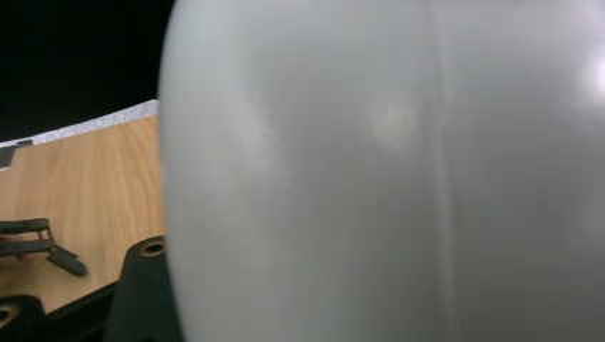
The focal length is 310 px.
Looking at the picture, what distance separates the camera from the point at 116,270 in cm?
33.8

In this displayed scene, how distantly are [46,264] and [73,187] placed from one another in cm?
11.1

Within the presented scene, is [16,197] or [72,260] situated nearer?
[72,260]

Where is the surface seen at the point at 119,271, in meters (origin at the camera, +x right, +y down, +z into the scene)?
(-0.200, 0.110, 0.337)

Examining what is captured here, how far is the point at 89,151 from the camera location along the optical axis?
459 millimetres

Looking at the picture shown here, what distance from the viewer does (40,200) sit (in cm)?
40.1

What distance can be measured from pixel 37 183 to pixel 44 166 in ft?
0.106

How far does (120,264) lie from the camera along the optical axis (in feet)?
1.126

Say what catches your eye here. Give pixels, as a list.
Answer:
- bottle (385,171)

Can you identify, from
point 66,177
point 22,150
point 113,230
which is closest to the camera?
point 113,230

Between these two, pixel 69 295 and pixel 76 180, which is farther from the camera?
pixel 76 180

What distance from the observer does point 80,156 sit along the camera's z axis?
1.486ft

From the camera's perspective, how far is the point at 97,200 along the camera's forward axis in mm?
400

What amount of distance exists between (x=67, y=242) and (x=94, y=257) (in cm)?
4.4

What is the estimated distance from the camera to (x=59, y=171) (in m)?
0.434

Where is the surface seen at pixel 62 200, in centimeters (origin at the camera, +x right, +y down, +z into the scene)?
(-31.2, 3.7, 40.1)

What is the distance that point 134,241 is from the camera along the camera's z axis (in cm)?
36.1

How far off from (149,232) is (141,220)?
0.076 ft
